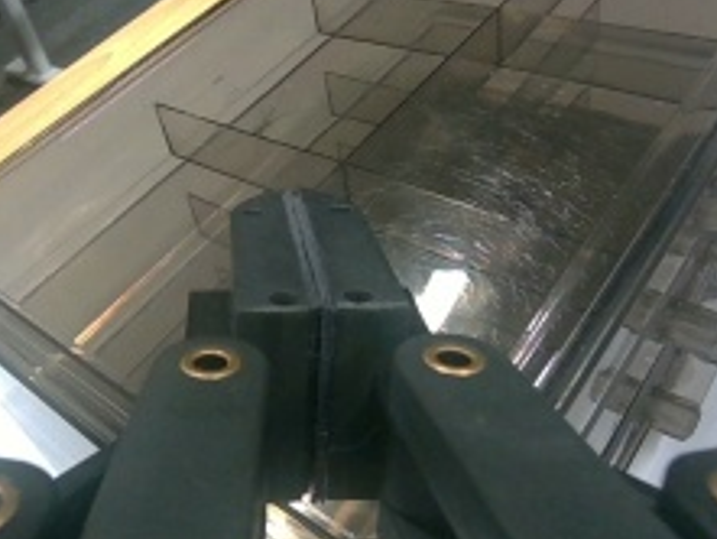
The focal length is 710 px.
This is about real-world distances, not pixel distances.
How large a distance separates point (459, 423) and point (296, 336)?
0.02 metres

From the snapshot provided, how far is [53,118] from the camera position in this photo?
0.39 metres

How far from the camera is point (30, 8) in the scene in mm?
2053

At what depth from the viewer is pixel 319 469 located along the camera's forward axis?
0.08 m

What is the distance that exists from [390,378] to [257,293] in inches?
0.73

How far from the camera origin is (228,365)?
0.07 m

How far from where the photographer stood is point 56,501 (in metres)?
0.06

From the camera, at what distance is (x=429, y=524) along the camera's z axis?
73mm

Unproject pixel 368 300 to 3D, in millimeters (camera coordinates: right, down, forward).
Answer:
(1, 4, 85)

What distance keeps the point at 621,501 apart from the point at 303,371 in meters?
0.04

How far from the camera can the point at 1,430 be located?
225mm

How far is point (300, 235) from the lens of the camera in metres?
0.10

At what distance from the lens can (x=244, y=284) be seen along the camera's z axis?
0.09 metres

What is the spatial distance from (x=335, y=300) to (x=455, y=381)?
0.66 inches

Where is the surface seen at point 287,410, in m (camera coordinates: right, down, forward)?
(-0.009, 0.017, 0.082)

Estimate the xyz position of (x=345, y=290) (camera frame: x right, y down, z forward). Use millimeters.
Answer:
(-2, 3, 85)

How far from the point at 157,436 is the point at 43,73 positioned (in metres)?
1.90
